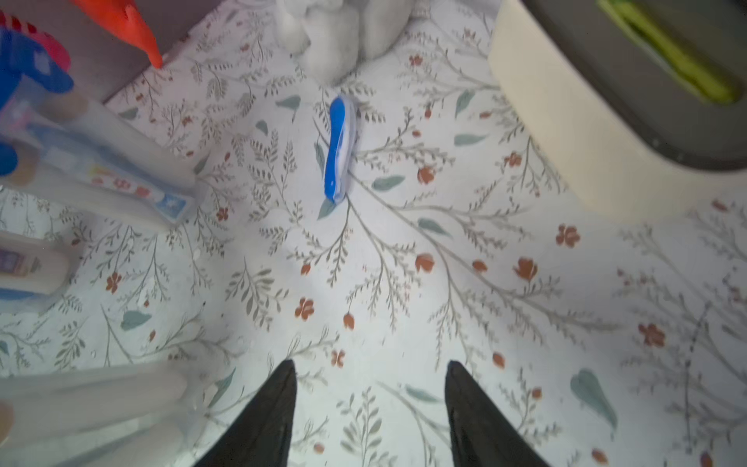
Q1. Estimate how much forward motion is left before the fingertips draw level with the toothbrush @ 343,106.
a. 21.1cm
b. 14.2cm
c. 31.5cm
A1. a

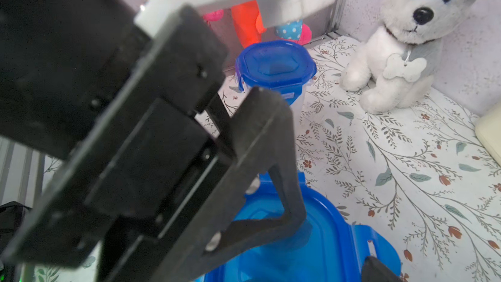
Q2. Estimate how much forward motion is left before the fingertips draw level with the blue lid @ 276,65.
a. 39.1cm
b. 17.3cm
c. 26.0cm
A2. b

